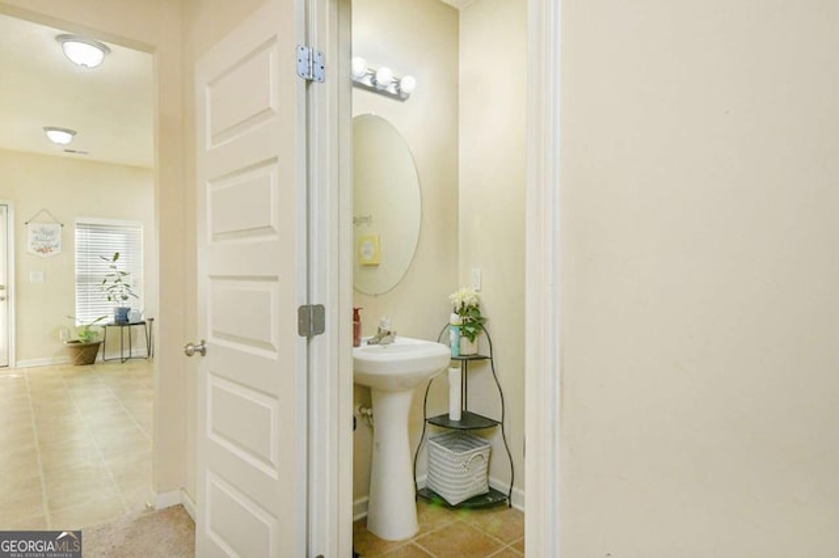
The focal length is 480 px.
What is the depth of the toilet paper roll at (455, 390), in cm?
255.3
